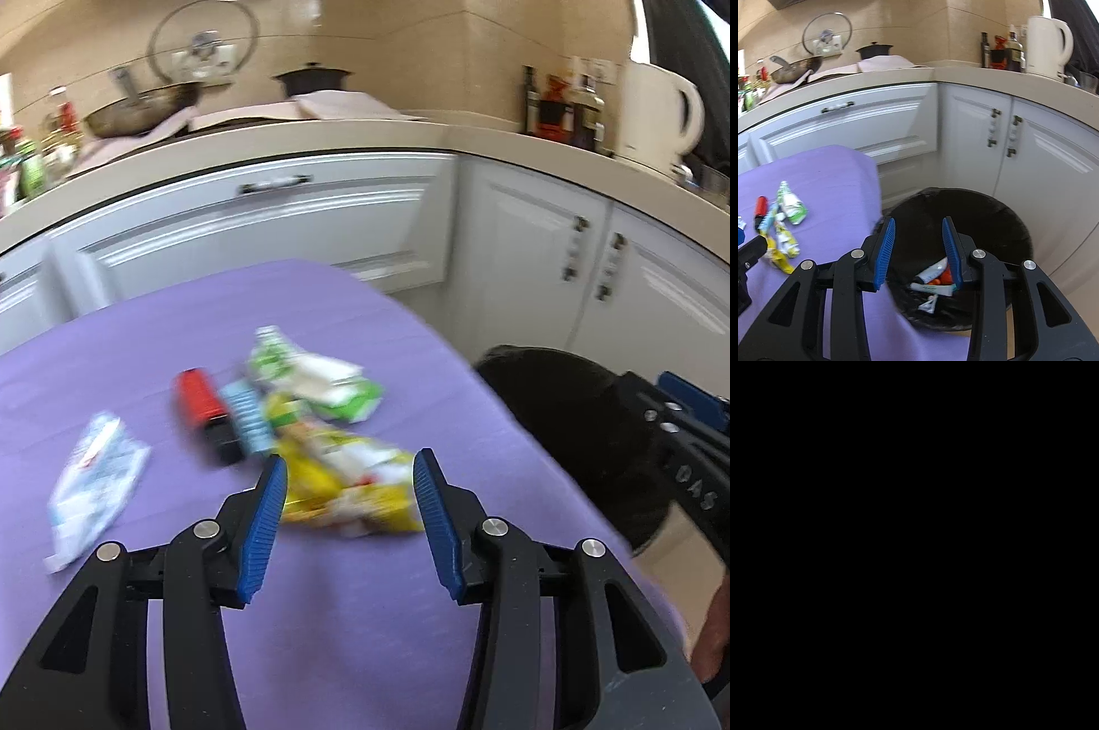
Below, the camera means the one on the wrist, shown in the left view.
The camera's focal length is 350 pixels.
Camera-to-purple tablecloth seen at (345, 617) range?
1. 11.6 centimetres
2. 23.3 centimetres
3. 5.8 centimetres
4. 2.9 centimetres
Answer: 1
Depth reading at the white packet seen at (92, 483)?
1. 13.6 centimetres
2. 8.1 centimetres
Answer: 1
Camera-wise, the light blue striped wrapper seen at (246, 416) or the yellow wrapper seen at (351, 483), which is closer?
1. the light blue striped wrapper
2. the yellow wrapper
Answer: 2
